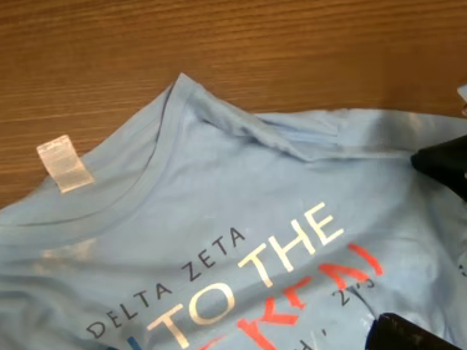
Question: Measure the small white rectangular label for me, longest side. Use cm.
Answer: 4.4 cm

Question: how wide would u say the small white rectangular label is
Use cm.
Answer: 2.6 cm

